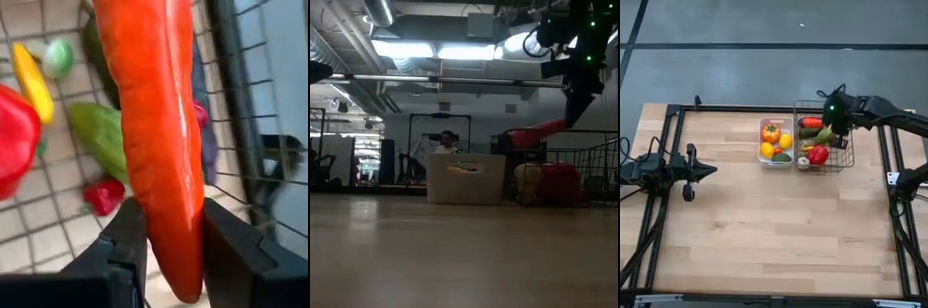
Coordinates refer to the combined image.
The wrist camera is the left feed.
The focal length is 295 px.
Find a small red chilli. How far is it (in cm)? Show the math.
Position in the image: (102, 196)
Opposite edges: (91, 205), (122, 185)
Size in pixels = √((122 − 91)² + (205 − 185)²) = 37 px
Physical size ≈ 3.0 cm
Distance = focal length × physical size ÷ size in pixels = 295 × 3.0 ÷ 37 = 23.9 cm
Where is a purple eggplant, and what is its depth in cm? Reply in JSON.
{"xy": [203, 83], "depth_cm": 24.8}
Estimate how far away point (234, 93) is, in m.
0.288
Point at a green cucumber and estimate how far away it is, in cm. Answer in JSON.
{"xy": [99, 136], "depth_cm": 21.8}
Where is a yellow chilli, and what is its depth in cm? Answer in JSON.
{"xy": [31, 81], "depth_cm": 22.2}
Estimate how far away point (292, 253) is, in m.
0.065
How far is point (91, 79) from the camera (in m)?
0.253
